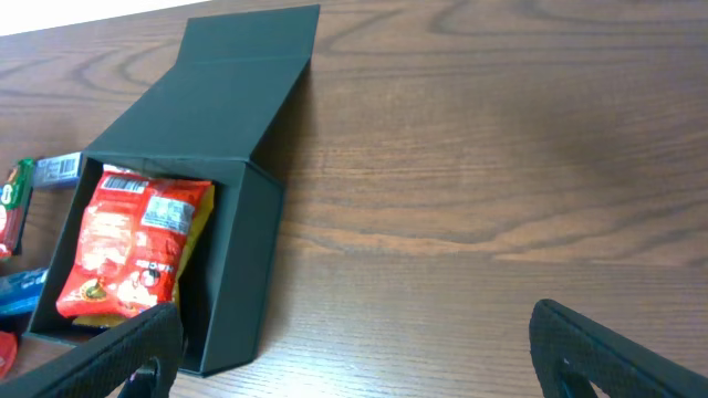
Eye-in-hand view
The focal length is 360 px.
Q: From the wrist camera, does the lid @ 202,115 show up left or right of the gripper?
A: Left, as far as I can tell.
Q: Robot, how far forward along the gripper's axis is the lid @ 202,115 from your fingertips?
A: About 31 cm along the axis.
